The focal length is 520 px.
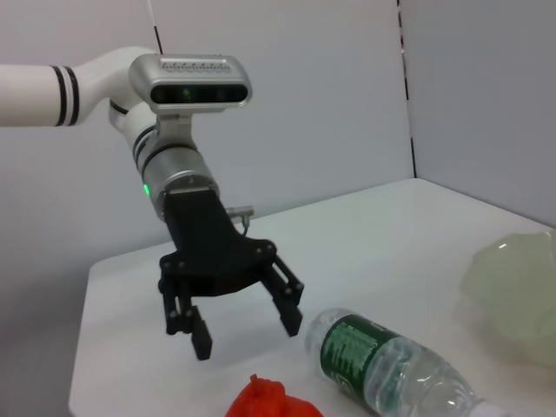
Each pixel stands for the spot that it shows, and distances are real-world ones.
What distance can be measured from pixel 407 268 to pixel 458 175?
282 mm

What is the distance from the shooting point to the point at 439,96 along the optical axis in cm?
86.0

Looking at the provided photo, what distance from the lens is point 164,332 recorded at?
0.610m

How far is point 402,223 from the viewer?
2.612ft

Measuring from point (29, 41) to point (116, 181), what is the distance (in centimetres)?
24.0

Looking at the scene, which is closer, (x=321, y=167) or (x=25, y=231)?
(x=25, y=231)

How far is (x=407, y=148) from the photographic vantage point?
981mm

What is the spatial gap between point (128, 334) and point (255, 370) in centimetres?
19.1

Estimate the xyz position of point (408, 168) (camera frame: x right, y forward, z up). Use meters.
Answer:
(0.235, 0.994, 0.077)

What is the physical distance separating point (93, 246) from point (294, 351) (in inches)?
19.47

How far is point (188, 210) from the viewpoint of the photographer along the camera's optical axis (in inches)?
17.12

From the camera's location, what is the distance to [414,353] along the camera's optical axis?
39.2 centimetres

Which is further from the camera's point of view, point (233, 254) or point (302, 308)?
point (302, 308)

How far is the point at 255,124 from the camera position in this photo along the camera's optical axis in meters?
0.899

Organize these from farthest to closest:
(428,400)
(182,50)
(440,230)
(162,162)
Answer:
(182,50)
(440,230)
(162,162)
(428,400)

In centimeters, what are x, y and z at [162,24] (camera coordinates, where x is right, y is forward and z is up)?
(-18.7, 81.6, 28.5)

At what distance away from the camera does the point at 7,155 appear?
81.0 centimetres

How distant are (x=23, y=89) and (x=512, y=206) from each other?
25.03 inches

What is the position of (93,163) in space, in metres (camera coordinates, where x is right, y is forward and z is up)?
(-0.306, 0.850, 0.074)

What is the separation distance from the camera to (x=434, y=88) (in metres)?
0.864

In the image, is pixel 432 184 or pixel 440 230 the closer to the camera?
pixel 440 230

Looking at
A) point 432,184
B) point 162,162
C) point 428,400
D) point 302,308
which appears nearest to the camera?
point 428,400

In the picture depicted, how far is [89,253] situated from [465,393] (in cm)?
69.6
